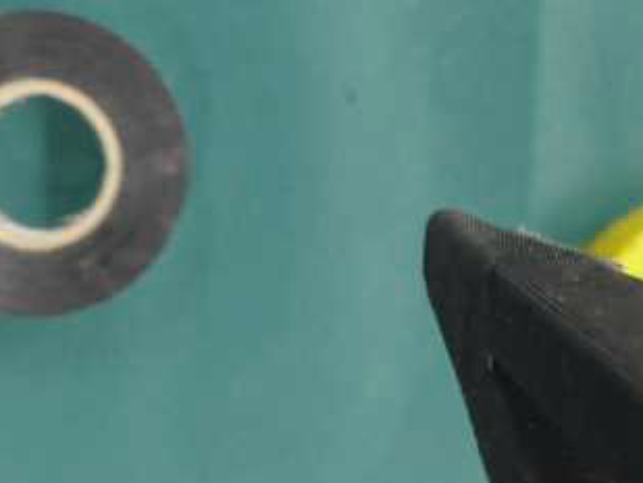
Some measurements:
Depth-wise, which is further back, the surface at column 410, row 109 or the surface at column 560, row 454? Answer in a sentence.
I think the surface at column 410, row 109.

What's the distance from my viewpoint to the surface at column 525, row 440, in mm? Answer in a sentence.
The depth is 142 millimeters.

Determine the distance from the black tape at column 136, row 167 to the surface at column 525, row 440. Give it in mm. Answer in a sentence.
I get 157 millimeters.

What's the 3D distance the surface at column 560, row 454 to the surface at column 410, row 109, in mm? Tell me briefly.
Around 175 millimeters, point to point.

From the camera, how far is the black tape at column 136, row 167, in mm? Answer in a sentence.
Its depth is about 282 millimeters.

